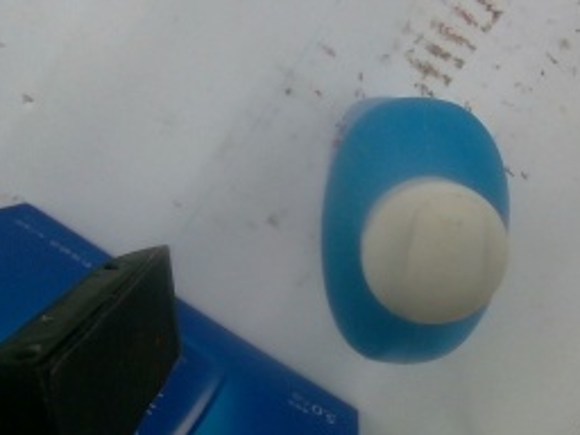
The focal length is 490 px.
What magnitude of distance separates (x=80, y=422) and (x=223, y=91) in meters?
0.249

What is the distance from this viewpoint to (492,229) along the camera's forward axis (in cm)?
10.1

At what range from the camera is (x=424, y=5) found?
277 mm

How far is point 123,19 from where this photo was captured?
29.5cm

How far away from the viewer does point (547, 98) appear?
0.936ft

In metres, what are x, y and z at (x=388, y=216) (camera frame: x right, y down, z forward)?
(0.022, 0.000, 0.108)

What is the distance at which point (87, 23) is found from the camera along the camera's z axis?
0.298 metres

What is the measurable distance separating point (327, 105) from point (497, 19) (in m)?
0.110

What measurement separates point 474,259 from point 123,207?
25.8 centimetres

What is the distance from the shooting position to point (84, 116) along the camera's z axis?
30.9 cm

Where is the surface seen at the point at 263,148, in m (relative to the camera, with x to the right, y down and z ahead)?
(-0.015, -0.041, 0.301)

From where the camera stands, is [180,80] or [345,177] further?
[180,80]

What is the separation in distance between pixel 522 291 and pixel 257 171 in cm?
19.1

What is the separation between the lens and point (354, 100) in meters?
0.290

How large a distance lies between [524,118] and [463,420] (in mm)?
210

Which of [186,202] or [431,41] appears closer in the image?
[431,41]

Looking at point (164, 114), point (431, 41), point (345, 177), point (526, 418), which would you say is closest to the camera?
point (345, 177)

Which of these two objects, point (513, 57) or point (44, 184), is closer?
point (513, 57)

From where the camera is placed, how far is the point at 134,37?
0.972 ft

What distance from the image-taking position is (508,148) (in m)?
0.294

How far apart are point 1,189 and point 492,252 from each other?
1.026ft

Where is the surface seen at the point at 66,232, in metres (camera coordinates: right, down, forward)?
(-0.136, 0.009, 0.317)

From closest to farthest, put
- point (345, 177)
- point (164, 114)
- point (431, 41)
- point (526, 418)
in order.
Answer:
point (345, 177)
point (431, 41)
point (164, 114)
point (526, 418)
